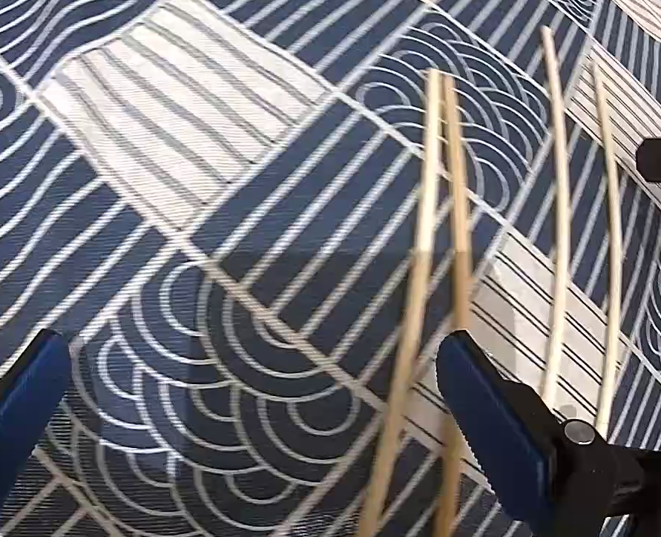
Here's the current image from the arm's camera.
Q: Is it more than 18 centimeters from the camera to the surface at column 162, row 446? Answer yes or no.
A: No.
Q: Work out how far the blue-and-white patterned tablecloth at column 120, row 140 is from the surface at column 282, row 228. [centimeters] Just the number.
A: 5.7
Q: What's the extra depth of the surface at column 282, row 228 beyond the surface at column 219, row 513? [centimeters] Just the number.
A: 2.4
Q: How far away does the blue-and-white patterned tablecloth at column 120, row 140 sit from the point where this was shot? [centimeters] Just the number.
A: 12.4
